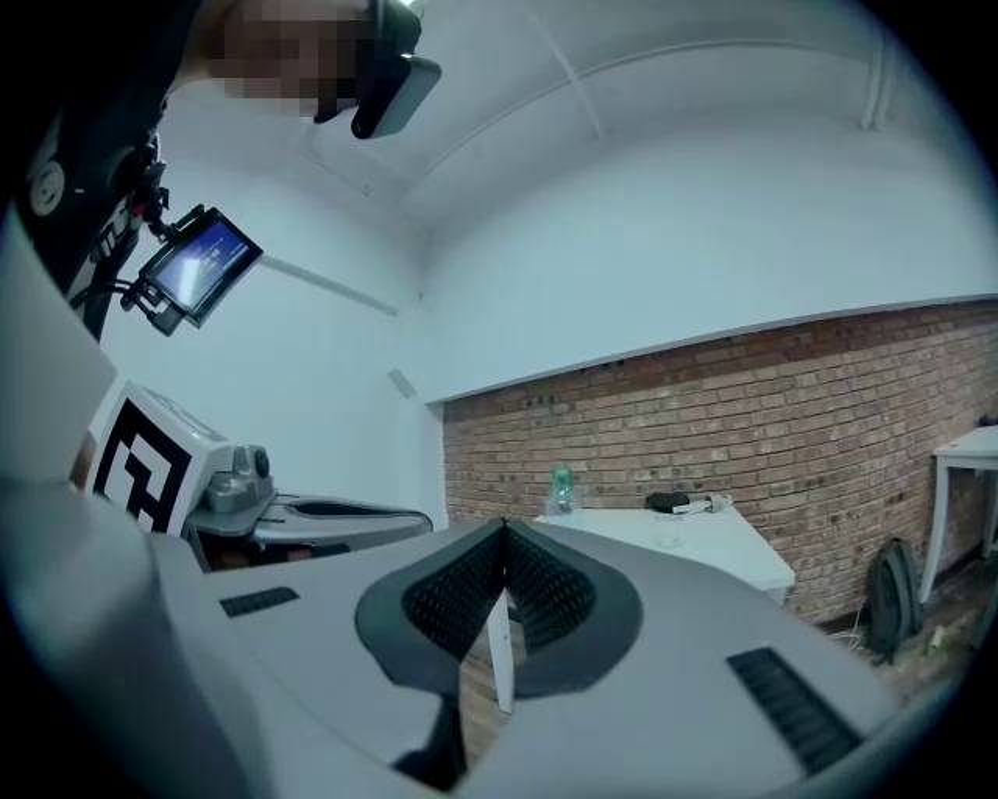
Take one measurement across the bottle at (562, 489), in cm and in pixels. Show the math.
Physical size ≈ 13.7 cm
Opposite edges: (562, 467), (562, 514)
Size in the image = 514 - 467 = 47 px
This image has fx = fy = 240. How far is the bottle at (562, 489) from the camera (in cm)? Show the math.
Distance from the camera = focal length * physical size / size in the image = 240 * 13.7 / 47 = 70.0 cm
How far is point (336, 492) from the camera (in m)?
1.140
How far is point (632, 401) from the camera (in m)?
0.946
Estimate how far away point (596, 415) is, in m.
1.032
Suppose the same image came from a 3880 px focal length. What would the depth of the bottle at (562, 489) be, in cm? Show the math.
Distance from the camera = focal length * physical size / size in the image = 3880 * 13.7 / 47 = 1131.0 cm
